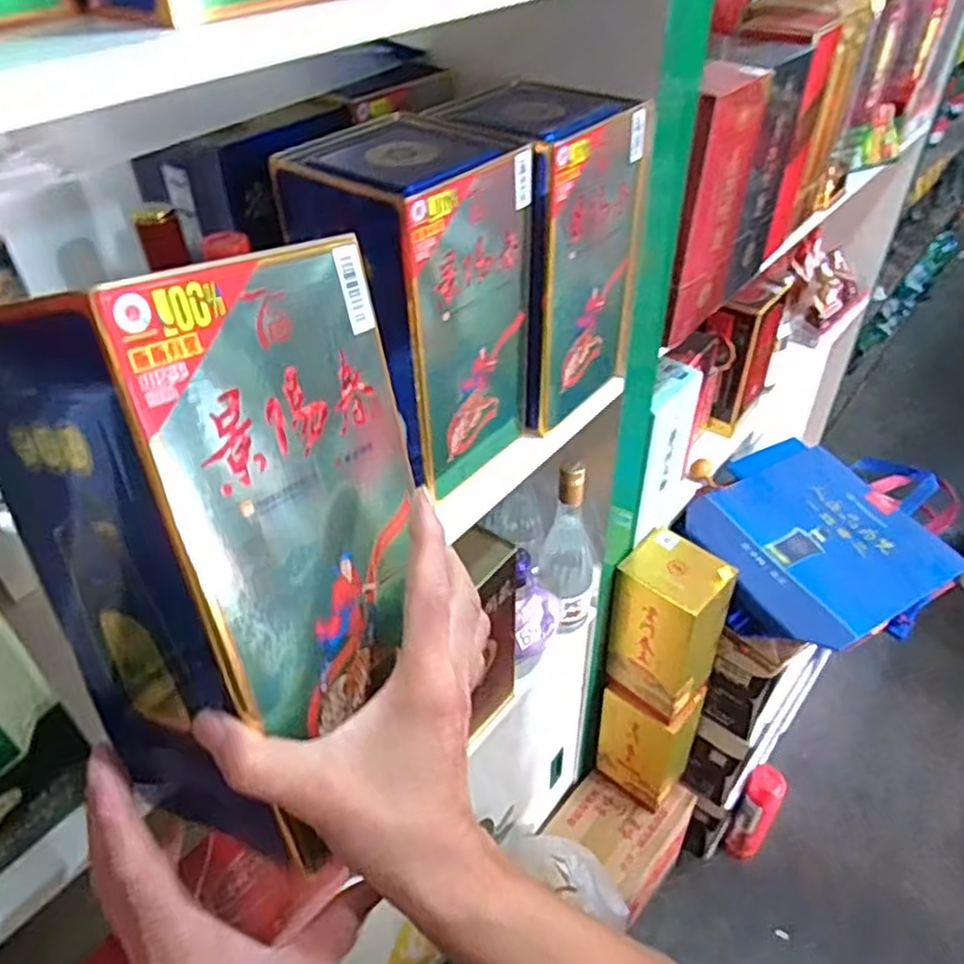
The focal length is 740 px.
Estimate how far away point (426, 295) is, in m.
0.57
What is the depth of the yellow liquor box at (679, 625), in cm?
112.2
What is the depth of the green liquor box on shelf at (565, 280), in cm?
71.1
